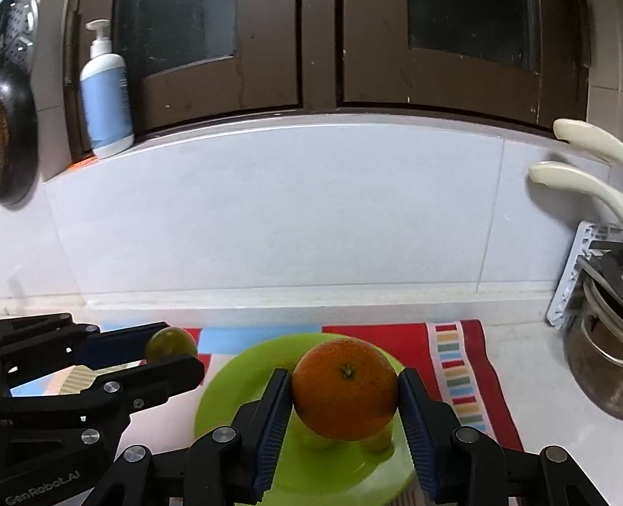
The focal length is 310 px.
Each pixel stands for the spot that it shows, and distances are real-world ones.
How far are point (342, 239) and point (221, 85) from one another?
0.791 feet

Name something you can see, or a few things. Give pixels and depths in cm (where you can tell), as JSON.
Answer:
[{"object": "blue soap bottle", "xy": [106, 96]}, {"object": "plate", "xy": [320, 495], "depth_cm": 19.0}]

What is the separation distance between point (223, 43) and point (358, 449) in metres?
0.462

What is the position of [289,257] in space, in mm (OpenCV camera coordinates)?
(-25, 4, 356)

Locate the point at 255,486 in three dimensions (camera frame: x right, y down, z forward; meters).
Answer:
(-0.016, 0.056, 0.060)

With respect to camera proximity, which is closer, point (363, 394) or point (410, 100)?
point (363, 394)

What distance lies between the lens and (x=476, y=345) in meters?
0.322

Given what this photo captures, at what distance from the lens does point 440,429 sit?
0.071 m

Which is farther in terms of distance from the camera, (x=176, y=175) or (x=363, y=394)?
(x=176, y=175)

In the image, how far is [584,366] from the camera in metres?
0.237

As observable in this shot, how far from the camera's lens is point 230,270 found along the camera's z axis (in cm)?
36.9

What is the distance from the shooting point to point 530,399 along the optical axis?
0.820ft

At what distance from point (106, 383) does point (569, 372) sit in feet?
1.470

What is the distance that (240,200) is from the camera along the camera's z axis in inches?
12.90

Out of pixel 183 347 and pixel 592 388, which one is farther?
pixel 592 388

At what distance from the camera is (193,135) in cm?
30.7

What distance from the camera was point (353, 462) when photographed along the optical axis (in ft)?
0.724

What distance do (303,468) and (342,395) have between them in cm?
18.2
